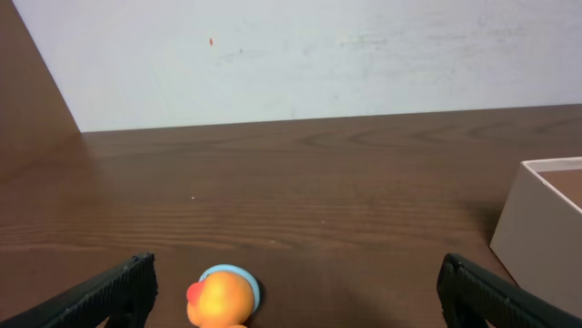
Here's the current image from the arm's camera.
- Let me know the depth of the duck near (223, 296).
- 22.5 cm or so.
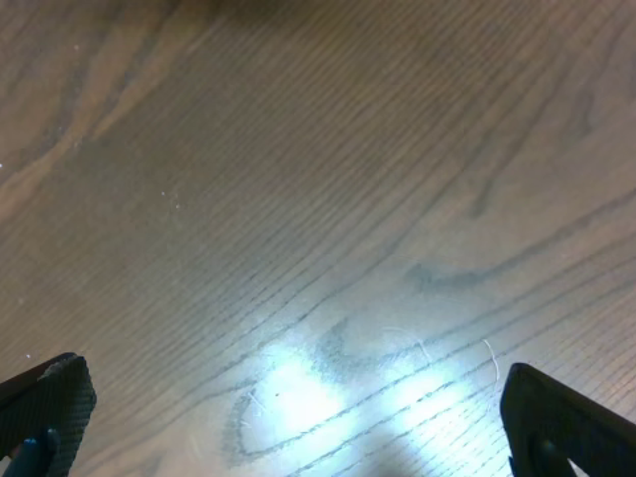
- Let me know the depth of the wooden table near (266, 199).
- 25.7 cm or so.
